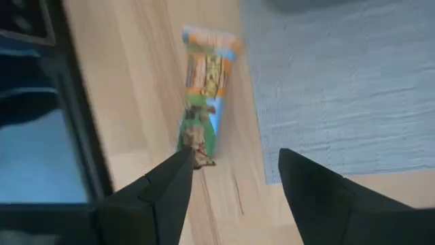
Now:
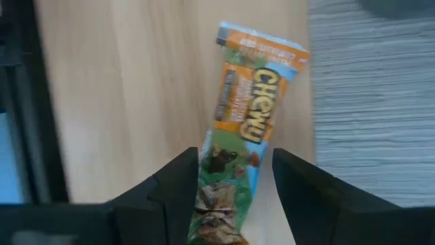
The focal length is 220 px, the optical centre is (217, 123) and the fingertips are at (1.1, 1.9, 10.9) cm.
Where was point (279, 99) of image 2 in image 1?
[223, 72]
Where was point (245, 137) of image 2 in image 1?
[205, 96]
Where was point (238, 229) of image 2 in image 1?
[209, 156]
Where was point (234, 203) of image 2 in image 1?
[204, 138]
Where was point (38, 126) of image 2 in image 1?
[81, 115]
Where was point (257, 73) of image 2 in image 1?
[208, 59]
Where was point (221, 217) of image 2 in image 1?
[197, 148]
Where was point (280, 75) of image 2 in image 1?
[223, 57]
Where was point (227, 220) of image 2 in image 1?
[201, 150]
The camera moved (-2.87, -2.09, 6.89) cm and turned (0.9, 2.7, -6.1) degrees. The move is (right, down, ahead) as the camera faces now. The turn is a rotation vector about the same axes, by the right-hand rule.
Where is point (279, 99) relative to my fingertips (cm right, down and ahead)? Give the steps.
Same point in image 1: (223, 72)
Lens distortion: small
With the camera's turn undone = (223, 72) rotated by (-0.9, -2.7, 6.1) degrees = (218, 76)
Disparity in x = 218 - 279 = -61 px
Pixels from centre = 218 - 217 = 1 px
Depth = (focal length * move right - pixels from centre * move ahead) / disparity = (220 * (-2.87) - 1 * 6.89) / (-61) = (-631.4 - 6.89) / (-61) = -638.29 / (-61) = 10.5 cm
Right of the camera = (x - centre x) * depth / focal length = (279 - 217) * 10.5 / 220 = 3.0 cm
Down from the camera = (y - centre y) * depth / focal length = (99 - 123) * 10.5 / 220 = -1.1 cm
From the fingertips = (right, down, depth) - fingertips = (3.0, -1.1, 10.5) - (1.1, 1.9, 10.9) = (1.9, -3.0, -0.4) cm
Is that point where the fingertips would close? no
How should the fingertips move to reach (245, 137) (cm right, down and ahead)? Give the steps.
Same point in image 1: (205, 96)
Lens distortion: small
With the camera's turn undone = (205, 96) rotated by (-0.9, -2.7, 6.1) degrees = (197, 98)
Disparity in x = 197 - 245 = -48 px
Pixels from centre = 197 - 217 = -20 px
Depth = (focal length * move right - pixels from centre * move ahead) / disparity = (220 * (-2.87) - (-20) * 6.89) / (-48) = (-631.4 - (-137.8)) / (-48) = -493.6 / (-48) = 10.3 cm
Right of the camera = (x - centre x) * depth / focal length = (245 - 217) * 10.3 / 220 = 1.3 cm
Down from the camera = (y - centre y) * depth / focal length = (137 - 123) * 10.3 / 220 = 0.7 cm
From the fingertips = (right, down, depth) - fingertips = (1.3, 0.7, 10.3) - (1.1, 1.9, 10.9) = (0.2, -1.2, -0.6) cm
Is that point where the fingertips would close? maybe
